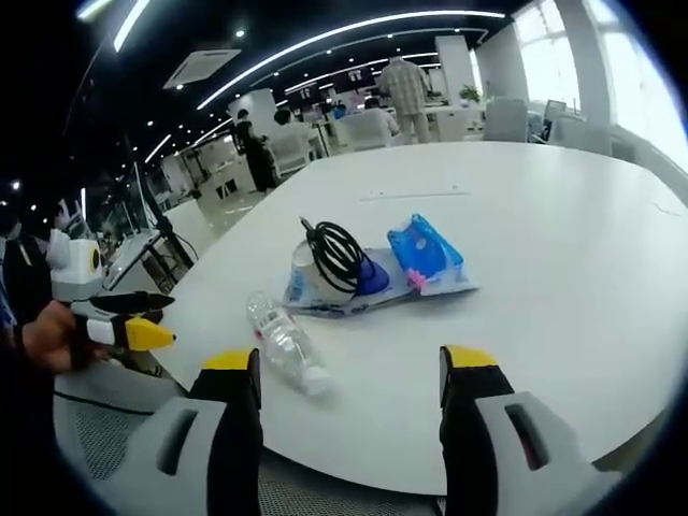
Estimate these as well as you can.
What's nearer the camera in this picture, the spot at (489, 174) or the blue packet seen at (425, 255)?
the blue packet seen at (425, 255)
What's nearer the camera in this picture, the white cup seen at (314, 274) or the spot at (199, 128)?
the white cup seen at (314, 274)
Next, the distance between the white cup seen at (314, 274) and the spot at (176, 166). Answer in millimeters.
6233 millimeters
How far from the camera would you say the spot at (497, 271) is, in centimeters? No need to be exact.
28 centimeters
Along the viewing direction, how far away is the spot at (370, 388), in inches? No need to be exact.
8 inches
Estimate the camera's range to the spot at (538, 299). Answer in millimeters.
221 millimeters
